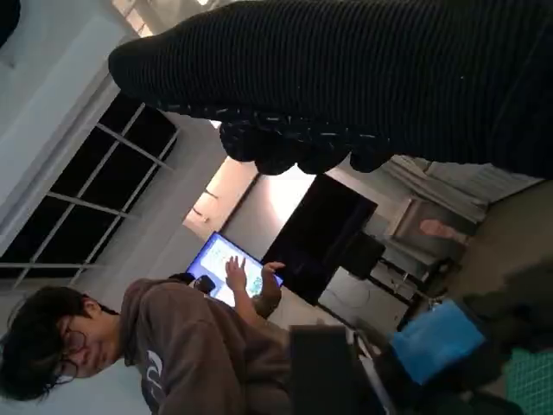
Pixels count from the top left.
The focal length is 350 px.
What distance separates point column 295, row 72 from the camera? 8 cm
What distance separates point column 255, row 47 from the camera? 8 cm
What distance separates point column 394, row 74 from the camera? 7 cm
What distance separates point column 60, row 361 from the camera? 73 cm
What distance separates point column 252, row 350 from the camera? 76 cm
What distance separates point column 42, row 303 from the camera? 75 cm
